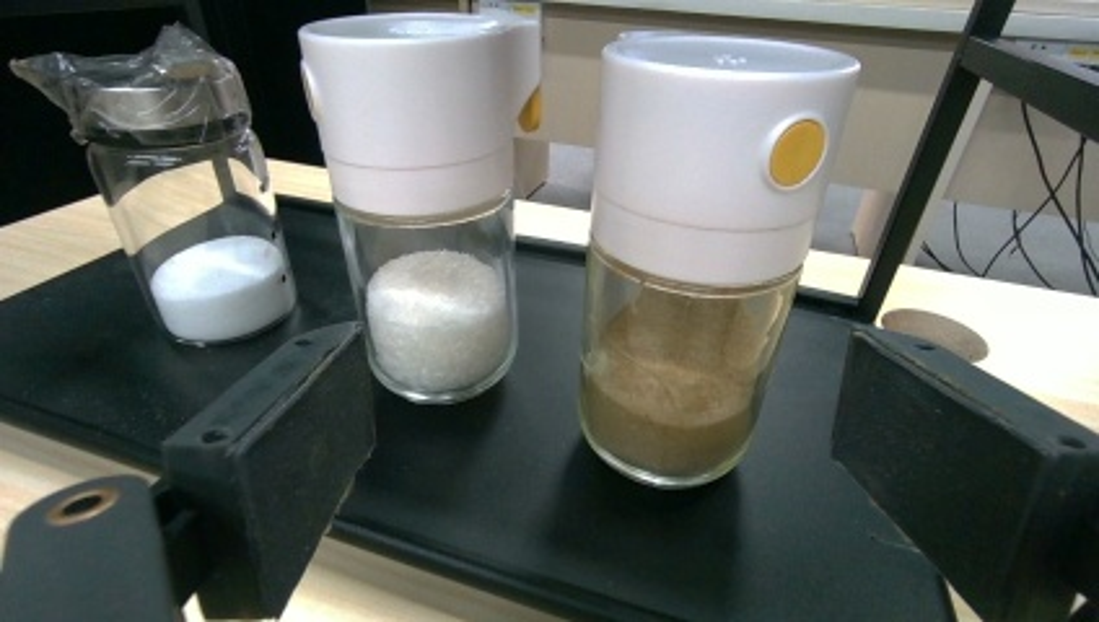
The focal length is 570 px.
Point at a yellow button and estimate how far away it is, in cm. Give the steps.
Position in the image: (799, 146)
Opposite edges: (772, 178), (823, 127)
Size in pixels = √((823 - 772)² + (178 - 127)²) = 72 px
Physical size ≈ 1.5 cm
Depth = focal length × physical size / size in pixels = 570 × 1.5 / 72 = 11.9 cm
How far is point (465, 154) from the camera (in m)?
0.16
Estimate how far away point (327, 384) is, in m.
0.07
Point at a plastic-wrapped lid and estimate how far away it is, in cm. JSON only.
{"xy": [161, 97], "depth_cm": 19.1}
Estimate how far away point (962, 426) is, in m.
0.07
